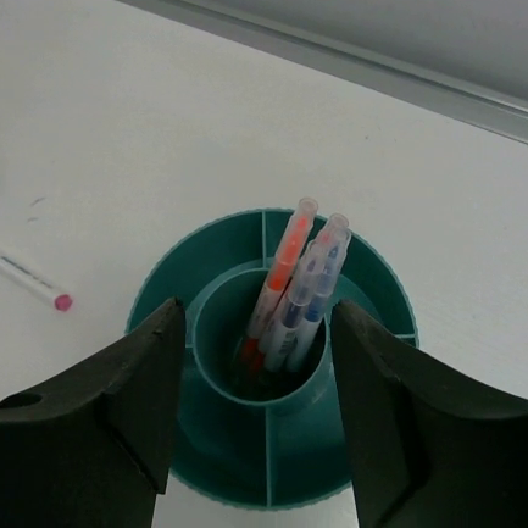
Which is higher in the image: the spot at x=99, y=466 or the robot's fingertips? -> the robot's fingertips
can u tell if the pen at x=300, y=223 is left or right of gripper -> right
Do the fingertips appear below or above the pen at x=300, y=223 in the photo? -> below
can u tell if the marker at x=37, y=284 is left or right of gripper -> left
